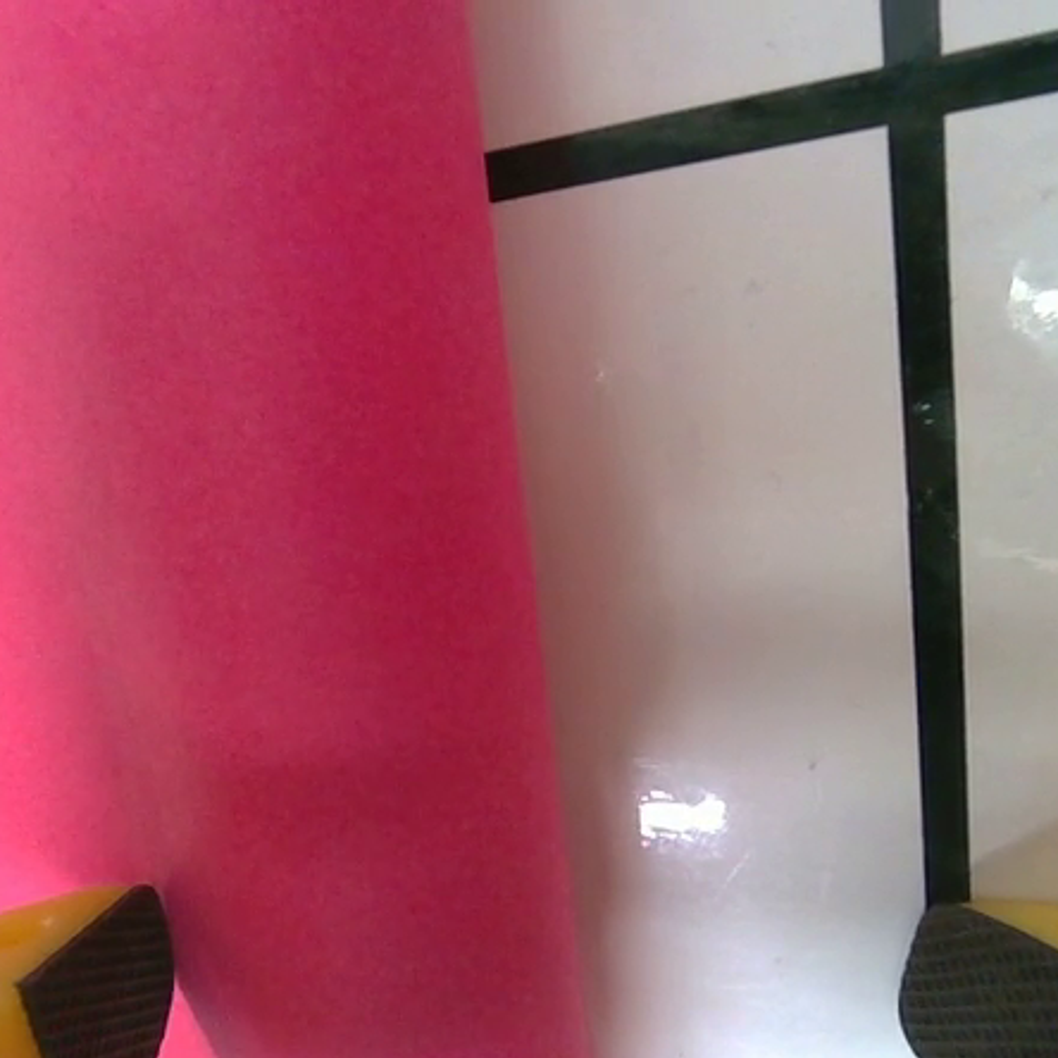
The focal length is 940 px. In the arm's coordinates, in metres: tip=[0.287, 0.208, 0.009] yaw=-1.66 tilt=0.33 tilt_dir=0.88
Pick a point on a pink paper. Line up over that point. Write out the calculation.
Pink paper: pixel (137, 268)
Spot straight below the gripper: (556, 929)
Gap right in the picture ≈ -0.034 m
Gap up in the picture ≈ 0.064 m
Picture right, in the arm's axes = (cos(yaw), sin(yaw)) = (cos(-1.66), sin(-1.66)) = (-0.089, -0.996)
Picture up, in the arm's axes = (-sin(yaw), cos(yaw)) = (0.996, -0.089)
Move = gap right × picture right + gap up × picture up = -0.034 × (-0.089, -0.996) + 0.064 × (0.996, -0.089) = (0.067, 0.028) m
Target = tip + move = (0.287, 0.208) + (0.067, 0.028) = (0.354, 0.236) m
Distance to move = √(0.067² + 0.028²) = 0.073 m
Lined up before moving (within 0.02 m)? 0.073 ≥ 0.02, so no
